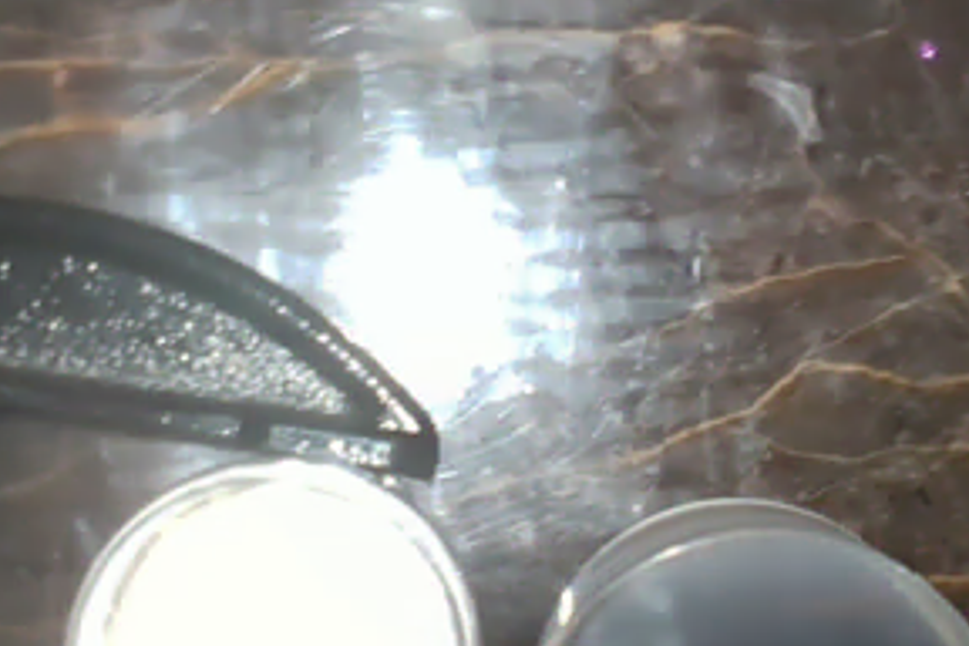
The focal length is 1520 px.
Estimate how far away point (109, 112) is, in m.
0.317
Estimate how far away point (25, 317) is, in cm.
29.9
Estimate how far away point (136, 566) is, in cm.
23.4
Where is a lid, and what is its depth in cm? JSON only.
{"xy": [274, 617], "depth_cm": 23.4}
